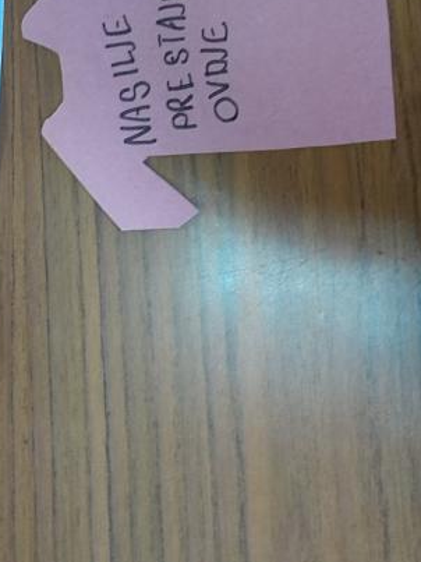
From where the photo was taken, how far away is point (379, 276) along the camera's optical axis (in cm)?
51

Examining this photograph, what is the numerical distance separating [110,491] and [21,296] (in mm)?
104

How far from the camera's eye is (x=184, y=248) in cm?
51

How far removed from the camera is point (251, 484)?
0.50 meters

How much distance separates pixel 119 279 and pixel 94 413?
66 millimetres

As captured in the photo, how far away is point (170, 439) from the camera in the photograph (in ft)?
1.65

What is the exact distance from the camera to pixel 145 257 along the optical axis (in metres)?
0.51

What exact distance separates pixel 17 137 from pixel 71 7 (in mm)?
76

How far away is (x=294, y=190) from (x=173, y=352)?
0.10 metres

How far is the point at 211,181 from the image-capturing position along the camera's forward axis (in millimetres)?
514

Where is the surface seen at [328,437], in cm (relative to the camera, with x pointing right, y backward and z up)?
(6, -51, -7)

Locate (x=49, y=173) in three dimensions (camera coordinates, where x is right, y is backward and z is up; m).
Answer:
(-0.08, -0.51, 0.06)

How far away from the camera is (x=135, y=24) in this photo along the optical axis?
0.52 metres

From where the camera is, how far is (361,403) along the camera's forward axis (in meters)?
0.51

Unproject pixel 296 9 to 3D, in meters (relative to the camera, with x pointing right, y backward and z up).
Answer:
(0.05, -0.52, 0.15)

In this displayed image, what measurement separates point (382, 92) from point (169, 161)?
0.39 feet

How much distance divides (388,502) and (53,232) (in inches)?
8.3

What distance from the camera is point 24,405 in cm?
50
